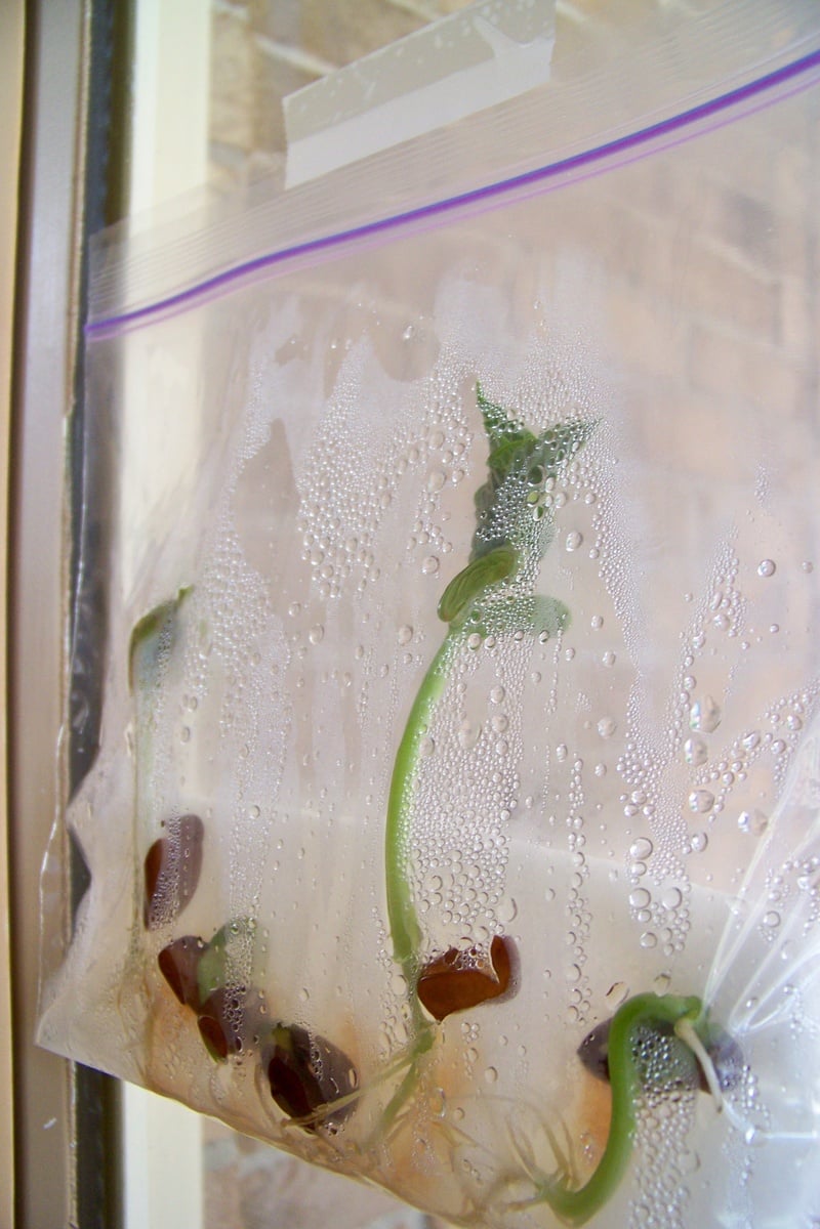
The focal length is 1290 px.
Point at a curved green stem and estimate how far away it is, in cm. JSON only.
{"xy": [404, 813], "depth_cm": 19.1}
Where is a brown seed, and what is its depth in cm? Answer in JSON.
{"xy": [172, 871], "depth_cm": 22.2}
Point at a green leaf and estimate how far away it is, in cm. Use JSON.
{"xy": [153, 639], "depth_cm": 23.5}
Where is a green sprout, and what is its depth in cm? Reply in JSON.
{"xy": [483, 617], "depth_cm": 19.1}
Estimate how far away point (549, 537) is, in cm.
18.8
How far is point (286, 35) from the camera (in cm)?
29.1
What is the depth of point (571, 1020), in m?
0.173
